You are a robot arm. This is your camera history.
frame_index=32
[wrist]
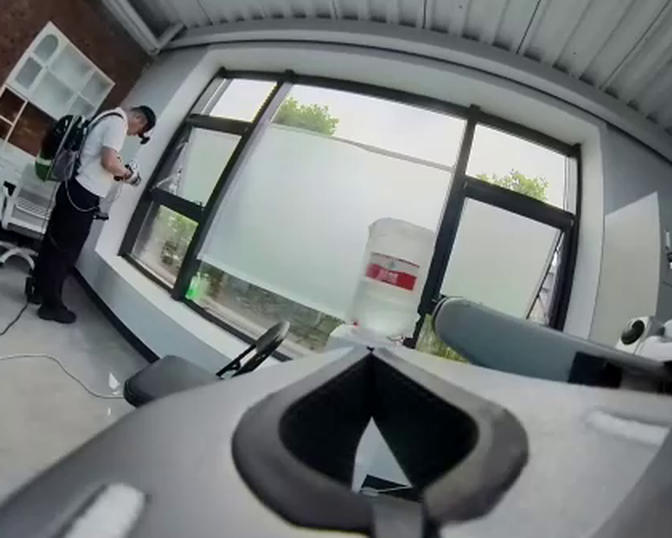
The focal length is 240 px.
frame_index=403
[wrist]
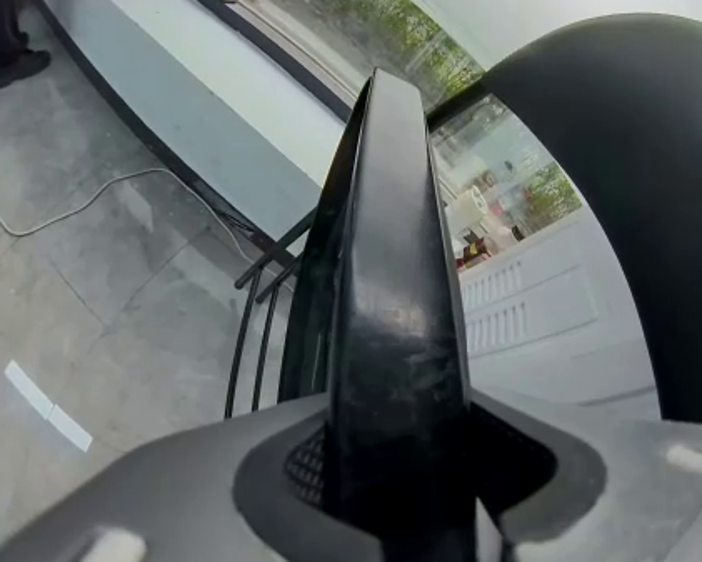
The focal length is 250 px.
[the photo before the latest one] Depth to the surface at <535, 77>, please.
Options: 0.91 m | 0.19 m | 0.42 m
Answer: 0.91 m
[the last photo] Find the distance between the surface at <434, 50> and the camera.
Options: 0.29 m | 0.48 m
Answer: 0.48 m
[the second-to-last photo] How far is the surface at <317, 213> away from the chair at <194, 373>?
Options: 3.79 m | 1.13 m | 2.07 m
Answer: 1.13 m
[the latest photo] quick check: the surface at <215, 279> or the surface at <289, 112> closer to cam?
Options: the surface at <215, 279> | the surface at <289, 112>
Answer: the surface at <289, 112>
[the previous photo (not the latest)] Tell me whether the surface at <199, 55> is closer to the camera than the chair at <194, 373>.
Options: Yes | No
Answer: No
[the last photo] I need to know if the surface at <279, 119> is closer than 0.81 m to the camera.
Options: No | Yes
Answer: Yes
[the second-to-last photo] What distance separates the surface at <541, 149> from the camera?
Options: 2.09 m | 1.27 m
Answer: 1.27 m
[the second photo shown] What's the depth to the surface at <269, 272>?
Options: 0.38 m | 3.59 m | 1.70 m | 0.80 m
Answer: 0.80 m
